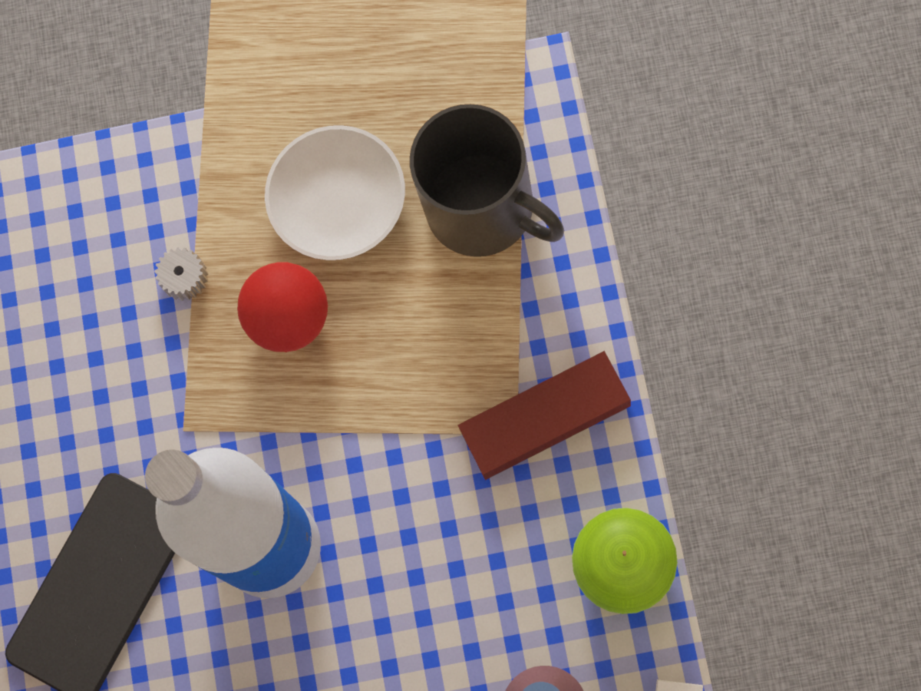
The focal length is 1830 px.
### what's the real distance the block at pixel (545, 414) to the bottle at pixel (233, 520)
Around 0.9 feet

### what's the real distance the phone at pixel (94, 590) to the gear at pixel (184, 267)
Around 0.8 feet

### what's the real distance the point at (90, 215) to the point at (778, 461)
Around 3.5 feet

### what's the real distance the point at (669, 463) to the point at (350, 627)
Around 3.2 feet

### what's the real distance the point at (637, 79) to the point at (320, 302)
Around 3.6 feet

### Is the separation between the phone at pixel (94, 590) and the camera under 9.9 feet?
Yep

